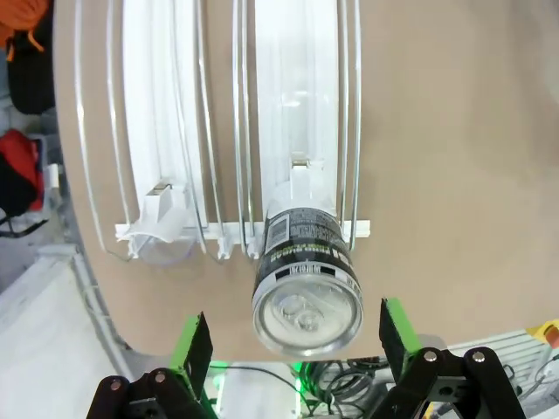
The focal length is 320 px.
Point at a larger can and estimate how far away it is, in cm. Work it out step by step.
Location: (307, 303)
Opposite edges: (256, 282), (357, 282)
Span in pixels = 357 − 256 = 101 px
Actual span ≈ 4.9 cm
Depth = focal length × actual span / span in pixels = 320 × 4.9 / 101 = 15.5 cm
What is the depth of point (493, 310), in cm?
33.0
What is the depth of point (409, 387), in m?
0.08
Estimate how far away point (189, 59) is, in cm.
23.5
